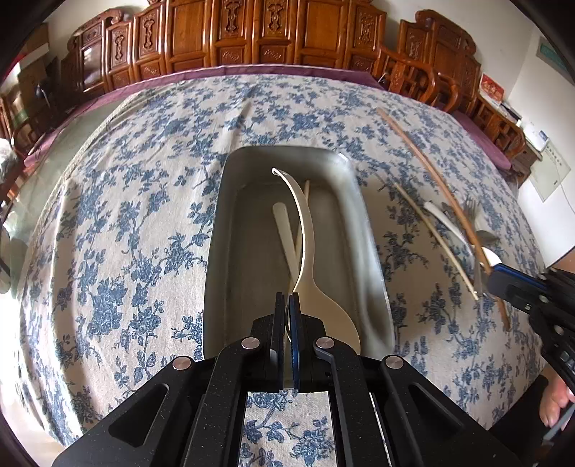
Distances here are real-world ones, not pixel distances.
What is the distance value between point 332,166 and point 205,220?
0.483 ft

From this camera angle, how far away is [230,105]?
14.10 inches

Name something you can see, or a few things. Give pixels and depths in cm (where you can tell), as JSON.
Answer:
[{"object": "cream rice paddle", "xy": [306, 237], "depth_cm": 15.2}, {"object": "grey metal tray", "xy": [223, 229]}, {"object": "cream fork", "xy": [284, 234], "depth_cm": 21.2}]

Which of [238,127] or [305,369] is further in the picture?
[238,127]

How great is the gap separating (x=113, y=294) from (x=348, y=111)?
488 mm

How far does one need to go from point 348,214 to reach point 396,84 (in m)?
0.983

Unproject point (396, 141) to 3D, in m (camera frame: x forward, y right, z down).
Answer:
(0.343, 0.203, -0.191)

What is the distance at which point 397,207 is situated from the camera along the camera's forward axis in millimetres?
256

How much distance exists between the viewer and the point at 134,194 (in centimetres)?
23.5

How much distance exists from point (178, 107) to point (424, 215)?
19.34 inches

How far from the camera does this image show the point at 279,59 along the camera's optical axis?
33.94 inches

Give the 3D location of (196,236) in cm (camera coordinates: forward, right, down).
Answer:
(21.3, -9.3, -0.8)

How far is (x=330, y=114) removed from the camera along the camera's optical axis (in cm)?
36.3

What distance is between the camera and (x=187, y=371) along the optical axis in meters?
0.061

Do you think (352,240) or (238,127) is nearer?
(352,240)

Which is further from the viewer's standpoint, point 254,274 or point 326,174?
point 326,174

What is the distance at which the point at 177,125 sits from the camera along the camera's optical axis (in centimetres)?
31.5

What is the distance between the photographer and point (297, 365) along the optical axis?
0.240 feet
